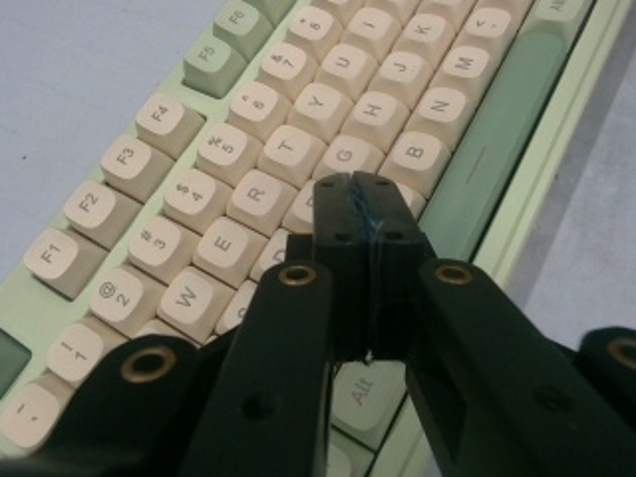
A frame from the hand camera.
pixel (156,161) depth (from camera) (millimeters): 145
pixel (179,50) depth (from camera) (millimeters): 219
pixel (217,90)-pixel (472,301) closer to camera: pixel (472,301)
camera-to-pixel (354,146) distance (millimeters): 135
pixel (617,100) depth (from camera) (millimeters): 155
